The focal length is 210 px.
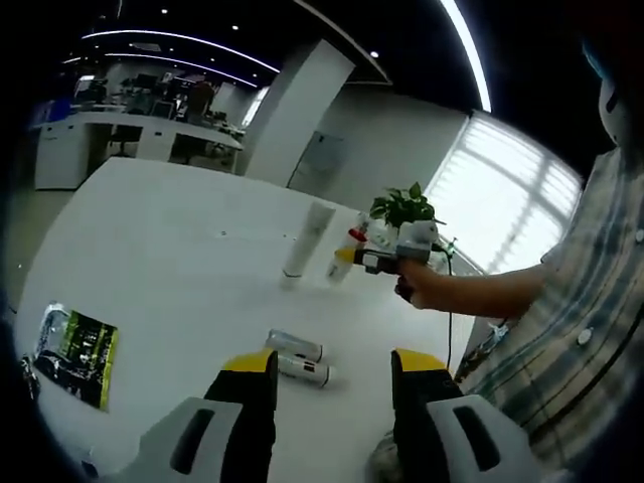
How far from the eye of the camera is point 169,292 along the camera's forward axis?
0.260m

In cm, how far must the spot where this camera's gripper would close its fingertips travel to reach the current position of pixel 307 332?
24.9

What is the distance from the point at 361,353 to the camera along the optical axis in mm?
370

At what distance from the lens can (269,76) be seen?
4.026 m

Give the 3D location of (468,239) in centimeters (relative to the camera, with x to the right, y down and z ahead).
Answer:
(152.2, -17.2, 202.0)

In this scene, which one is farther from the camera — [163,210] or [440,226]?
[440,226]

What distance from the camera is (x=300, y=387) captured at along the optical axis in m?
0.252

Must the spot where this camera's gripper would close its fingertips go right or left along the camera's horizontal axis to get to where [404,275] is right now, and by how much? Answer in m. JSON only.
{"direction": "right", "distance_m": 0.133}

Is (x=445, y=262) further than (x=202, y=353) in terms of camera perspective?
Yes

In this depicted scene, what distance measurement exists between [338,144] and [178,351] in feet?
11.064

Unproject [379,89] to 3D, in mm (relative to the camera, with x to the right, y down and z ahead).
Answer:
(777, -2689, 2601)

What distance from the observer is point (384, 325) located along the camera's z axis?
1.599ft

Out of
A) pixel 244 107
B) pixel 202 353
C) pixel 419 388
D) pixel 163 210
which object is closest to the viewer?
pixel 419 388

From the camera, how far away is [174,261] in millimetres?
316

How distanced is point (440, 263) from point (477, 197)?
1422mm

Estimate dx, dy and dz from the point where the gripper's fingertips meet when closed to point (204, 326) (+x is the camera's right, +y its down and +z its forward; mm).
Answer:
(-180, 52, 131)

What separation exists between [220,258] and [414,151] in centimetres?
271.6

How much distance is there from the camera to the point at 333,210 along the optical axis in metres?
0.388

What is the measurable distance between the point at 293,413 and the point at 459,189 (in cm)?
259.7

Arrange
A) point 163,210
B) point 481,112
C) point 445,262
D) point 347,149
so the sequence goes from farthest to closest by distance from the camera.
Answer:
point 347,149
point 481,112
point 445,262
point 163,210

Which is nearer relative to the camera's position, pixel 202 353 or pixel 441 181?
pixel 202 353

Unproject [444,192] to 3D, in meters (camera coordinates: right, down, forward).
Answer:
(1.335, -0.744, 2.199)

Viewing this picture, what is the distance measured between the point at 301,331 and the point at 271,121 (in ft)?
8.601

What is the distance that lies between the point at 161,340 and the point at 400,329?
513mm

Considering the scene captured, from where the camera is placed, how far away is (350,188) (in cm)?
297.8

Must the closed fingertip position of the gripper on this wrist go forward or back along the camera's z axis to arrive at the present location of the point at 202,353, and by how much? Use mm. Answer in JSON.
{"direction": "forward", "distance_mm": 95}

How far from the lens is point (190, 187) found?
58.6 cm
